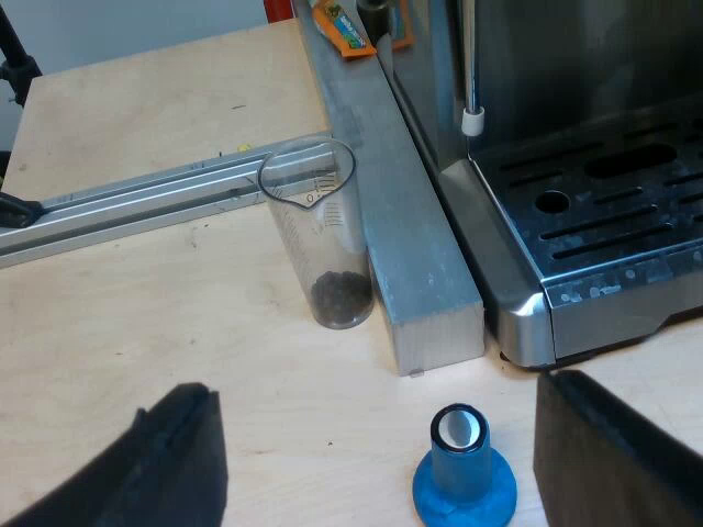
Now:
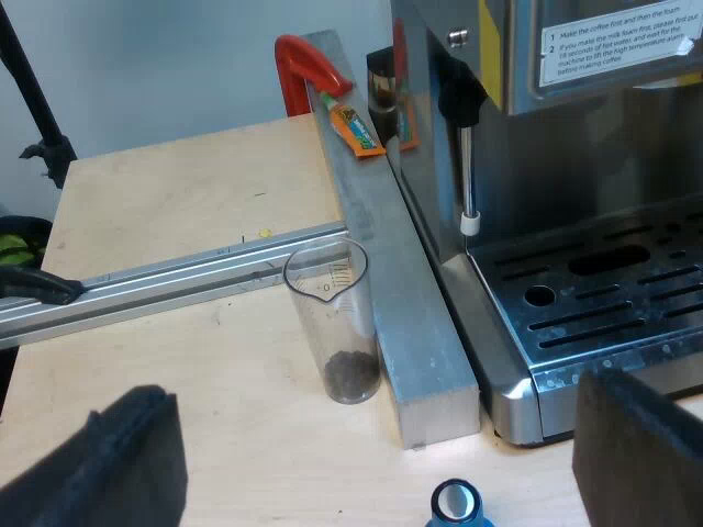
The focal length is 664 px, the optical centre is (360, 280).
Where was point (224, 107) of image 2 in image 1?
[204, 26]
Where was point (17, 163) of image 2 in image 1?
out of view
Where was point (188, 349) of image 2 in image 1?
[161, 274]
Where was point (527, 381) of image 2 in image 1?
[539, 296]
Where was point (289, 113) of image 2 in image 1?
[270, 18]
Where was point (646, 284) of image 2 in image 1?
[673, 186]
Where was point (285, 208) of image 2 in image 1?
[266, 121]
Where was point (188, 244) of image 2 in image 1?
[160, 162]
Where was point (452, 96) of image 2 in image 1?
out of view
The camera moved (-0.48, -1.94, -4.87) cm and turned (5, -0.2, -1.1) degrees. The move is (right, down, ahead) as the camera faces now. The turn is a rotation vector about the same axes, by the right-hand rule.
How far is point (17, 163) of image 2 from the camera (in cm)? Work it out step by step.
Match in image 1: out of view, so can't triangulate
Depth by eye ≈ 130.7 cm
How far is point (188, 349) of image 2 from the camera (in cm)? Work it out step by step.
Match in image 1: (161, 274)
Lens distortion: small
Without the rotation = (161, 274) rotated by (-5, 0.2, 1.1) degrees = (163, 328)
Parallax in x = 163 - 188 = -25 px
Pixels from centre = 163 - 360 = -197 px
Depth = (focal length · move right - pixels from centre · move ahead) / parallax = (664 · (-0.48) - (-197) · (-4.87)) / (-25) = (-318.72 - 959.39) / (-25) = -1278.11 / (-25) = 51.1 cm
